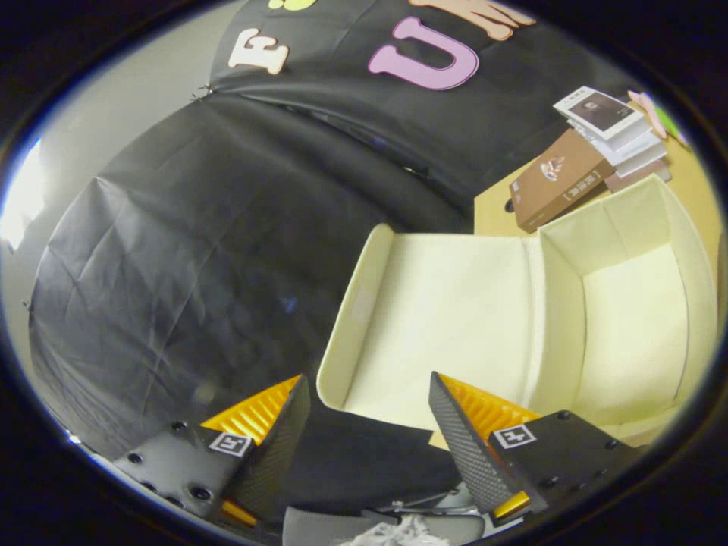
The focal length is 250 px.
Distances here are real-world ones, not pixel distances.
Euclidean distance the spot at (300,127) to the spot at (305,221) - 430 millimeters
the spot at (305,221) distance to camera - 597 millimeters
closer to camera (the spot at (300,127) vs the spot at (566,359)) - the spot at (566,359)
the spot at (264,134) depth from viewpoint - 630 millimeters
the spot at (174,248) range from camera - 462 millimeters
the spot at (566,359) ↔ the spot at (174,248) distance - 751 millimeters
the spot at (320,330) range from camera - 511 millimeters
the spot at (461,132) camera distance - 643 millimeters
